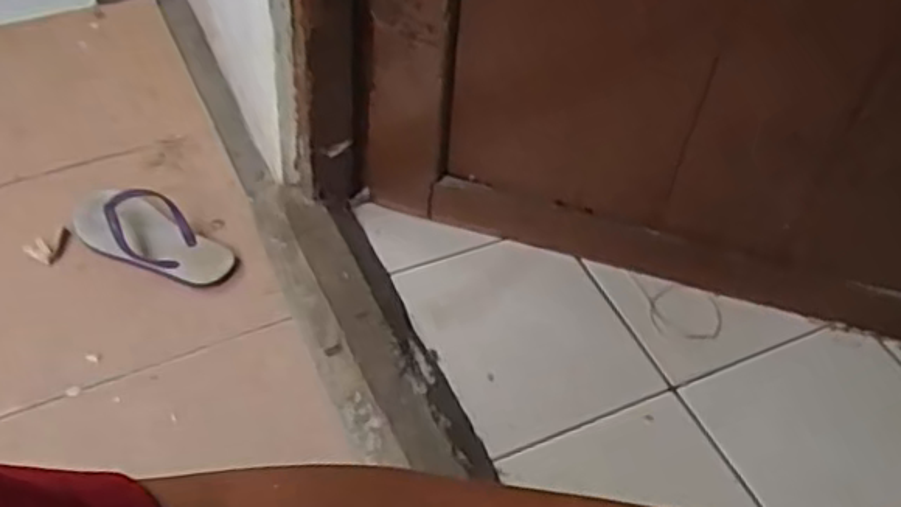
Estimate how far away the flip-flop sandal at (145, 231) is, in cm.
122.4
